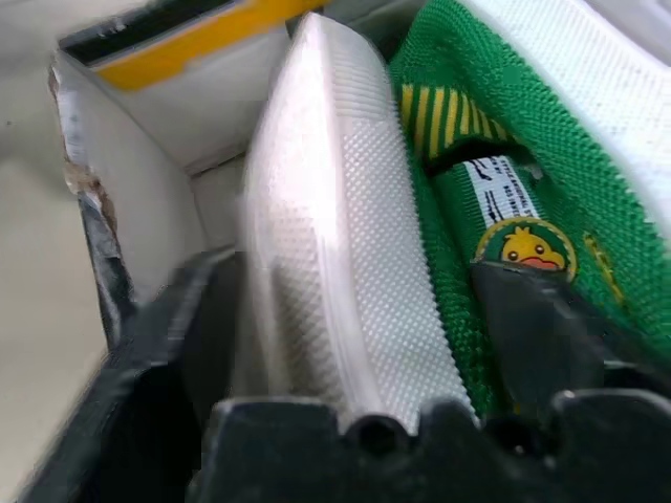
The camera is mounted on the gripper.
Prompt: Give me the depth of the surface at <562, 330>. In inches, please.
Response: 2.8 inches.

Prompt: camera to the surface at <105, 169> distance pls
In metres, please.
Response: The camera is 0.098 metres from the surface at <105, 169>.

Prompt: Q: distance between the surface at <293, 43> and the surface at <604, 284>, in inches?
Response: I get 4.3 inches.

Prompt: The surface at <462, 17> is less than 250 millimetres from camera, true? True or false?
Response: True

